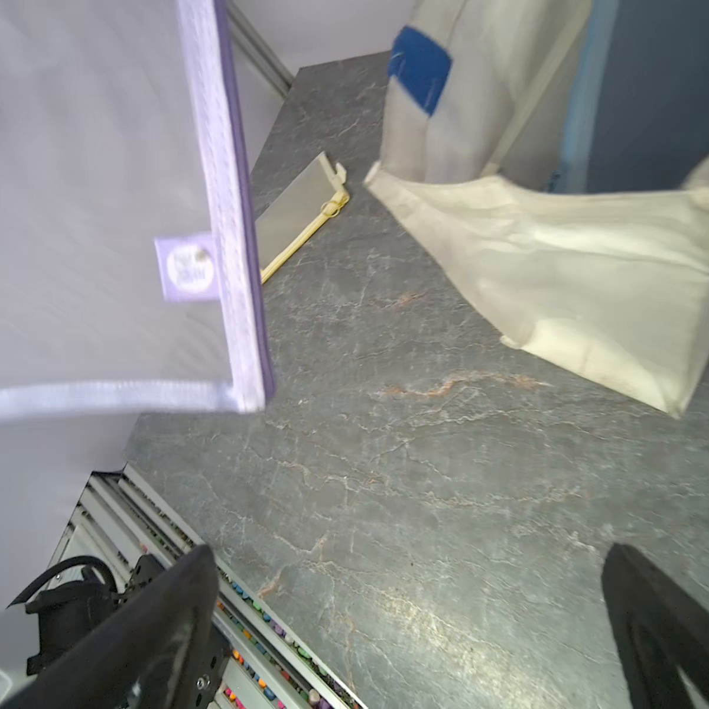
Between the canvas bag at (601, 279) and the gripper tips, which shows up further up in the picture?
In the picture, the canvas bag at (601, 279) appears further up.
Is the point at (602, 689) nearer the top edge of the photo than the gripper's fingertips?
No.
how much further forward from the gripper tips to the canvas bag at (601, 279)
I'd say 0.139 m.
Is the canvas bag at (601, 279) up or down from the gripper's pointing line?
It's up in the gripper's frame.
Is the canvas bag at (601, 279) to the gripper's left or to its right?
Looks like right.
